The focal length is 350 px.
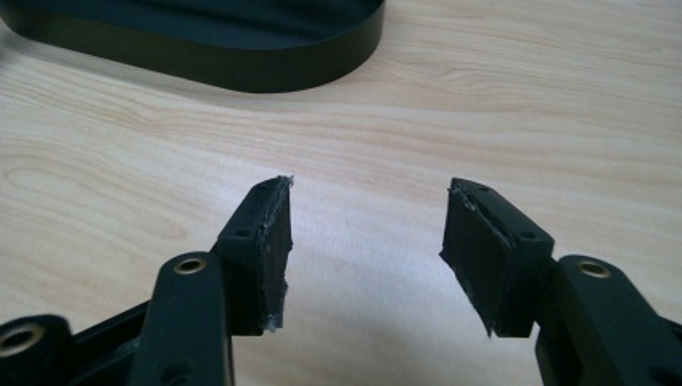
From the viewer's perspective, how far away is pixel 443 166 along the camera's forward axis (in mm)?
181

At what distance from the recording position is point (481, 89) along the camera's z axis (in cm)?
21.5

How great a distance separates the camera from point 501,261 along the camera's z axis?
0.243 feet

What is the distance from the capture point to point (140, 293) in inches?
5.61

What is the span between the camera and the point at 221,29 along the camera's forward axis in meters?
0.242

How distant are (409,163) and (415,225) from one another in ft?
0.121

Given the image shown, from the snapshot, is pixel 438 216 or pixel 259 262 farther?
pixel 438 216

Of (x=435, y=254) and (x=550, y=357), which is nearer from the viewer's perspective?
(x=550, y=357)

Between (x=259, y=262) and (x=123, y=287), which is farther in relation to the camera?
(x=123, y=287)

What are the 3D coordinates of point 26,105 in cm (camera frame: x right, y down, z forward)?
(-18.3, -5.1, 20.3)

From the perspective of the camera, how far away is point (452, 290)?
145 millimetres

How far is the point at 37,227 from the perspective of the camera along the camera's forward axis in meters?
0.159

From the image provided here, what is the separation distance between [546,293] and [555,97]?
0.608ft

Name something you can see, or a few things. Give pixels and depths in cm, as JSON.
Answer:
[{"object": "tray", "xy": [242, 49], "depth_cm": 18.6}]

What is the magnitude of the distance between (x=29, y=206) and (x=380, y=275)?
6.60 inches

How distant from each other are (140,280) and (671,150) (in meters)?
0.274

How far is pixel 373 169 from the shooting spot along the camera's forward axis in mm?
179

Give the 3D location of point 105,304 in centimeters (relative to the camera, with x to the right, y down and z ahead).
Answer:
(-9.5, 4.5, 14.0)
